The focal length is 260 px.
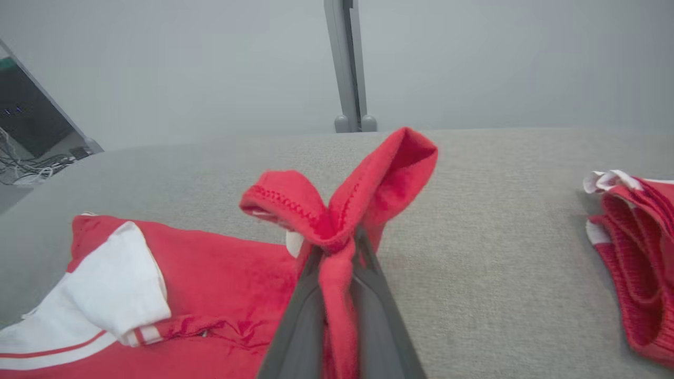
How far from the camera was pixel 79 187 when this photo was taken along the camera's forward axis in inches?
16.52

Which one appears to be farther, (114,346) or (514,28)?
(514,28)

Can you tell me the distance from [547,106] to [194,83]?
0.881 m

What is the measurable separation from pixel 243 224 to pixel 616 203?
1.024 feet

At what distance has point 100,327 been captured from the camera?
0.191 metres

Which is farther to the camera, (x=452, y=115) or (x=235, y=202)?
(x=452, y=115)

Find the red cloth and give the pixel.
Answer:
[337, 231]

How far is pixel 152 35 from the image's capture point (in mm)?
635

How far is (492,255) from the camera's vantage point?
20.3 cm

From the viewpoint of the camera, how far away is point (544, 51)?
48.3cm

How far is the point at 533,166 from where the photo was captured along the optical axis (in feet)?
0.889

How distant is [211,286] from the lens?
21.1 cm

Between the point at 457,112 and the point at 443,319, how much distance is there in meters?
0.577

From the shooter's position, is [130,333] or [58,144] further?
[58,144]

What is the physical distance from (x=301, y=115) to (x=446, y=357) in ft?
2.242

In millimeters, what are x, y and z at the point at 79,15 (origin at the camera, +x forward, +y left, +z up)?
(625, 660, 506)

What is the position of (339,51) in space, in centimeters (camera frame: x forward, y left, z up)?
(58.9, -1.1, 36.6)

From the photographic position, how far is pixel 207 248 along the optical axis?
0.233m
